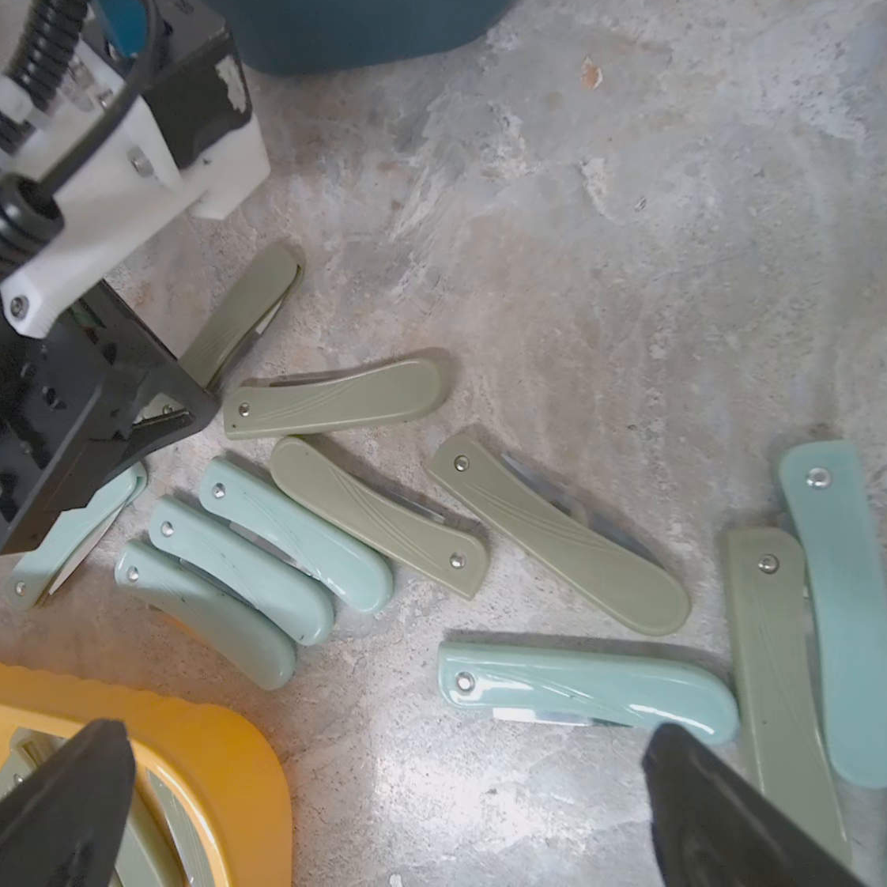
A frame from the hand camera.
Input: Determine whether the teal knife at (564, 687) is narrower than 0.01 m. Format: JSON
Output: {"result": false}
